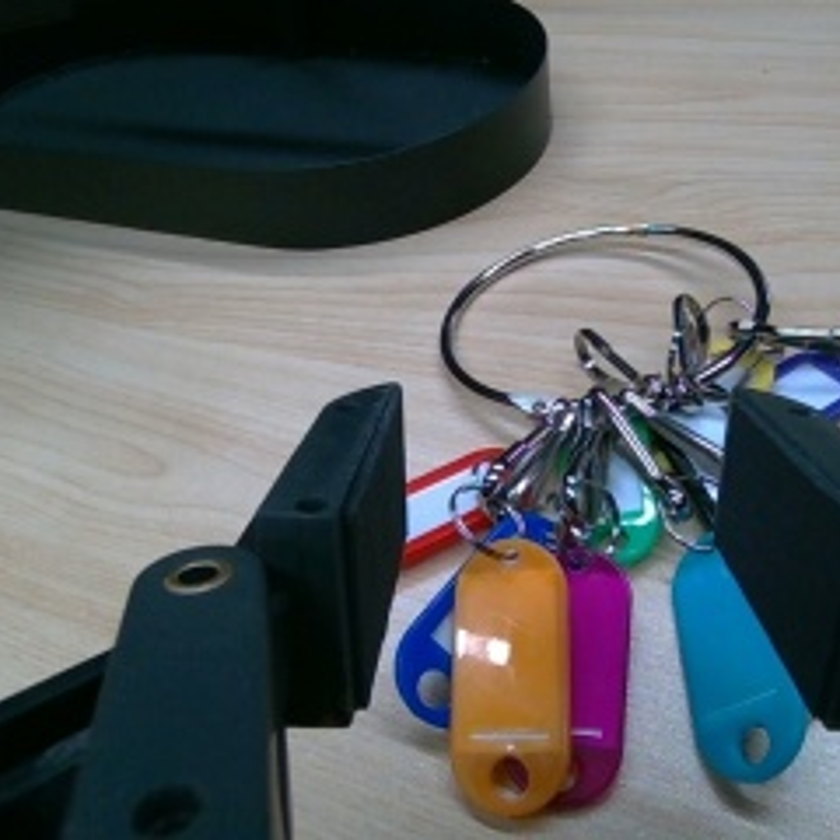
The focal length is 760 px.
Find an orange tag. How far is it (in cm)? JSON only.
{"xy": [512, 628], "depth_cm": 13.8}
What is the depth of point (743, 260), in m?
0.206
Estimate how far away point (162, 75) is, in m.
0.376
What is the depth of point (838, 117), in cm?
28.4
